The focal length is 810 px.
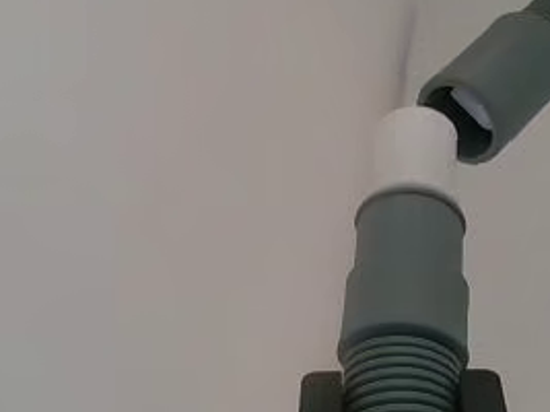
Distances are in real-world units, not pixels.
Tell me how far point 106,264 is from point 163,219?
57mm

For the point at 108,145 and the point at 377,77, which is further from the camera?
the point at 377,77

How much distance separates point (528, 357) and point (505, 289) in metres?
0.059

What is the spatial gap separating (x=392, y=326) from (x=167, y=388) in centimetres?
32.5

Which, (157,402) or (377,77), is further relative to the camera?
(377,77)

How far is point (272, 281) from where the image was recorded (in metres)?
0.563

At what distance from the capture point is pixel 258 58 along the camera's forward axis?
652mm

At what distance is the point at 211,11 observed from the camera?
643mm

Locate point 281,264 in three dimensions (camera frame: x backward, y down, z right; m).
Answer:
(-0.574, 0.042, 0.005)

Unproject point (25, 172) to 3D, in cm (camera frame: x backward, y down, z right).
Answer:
(-48.6, -1.8, -14.0)

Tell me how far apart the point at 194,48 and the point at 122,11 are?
0.056m

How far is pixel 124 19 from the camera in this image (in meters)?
0.586

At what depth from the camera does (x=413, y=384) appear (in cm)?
15.8

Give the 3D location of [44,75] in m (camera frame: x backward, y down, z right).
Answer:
(-0.526, -0.077, -0.138)

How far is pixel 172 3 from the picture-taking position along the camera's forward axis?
62.1 cm

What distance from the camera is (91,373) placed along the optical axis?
44.2 cm

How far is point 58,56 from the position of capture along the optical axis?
1.768 ft

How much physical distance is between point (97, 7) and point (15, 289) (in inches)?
8.76

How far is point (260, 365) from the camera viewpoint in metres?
0.522

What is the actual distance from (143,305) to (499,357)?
0.212 metres
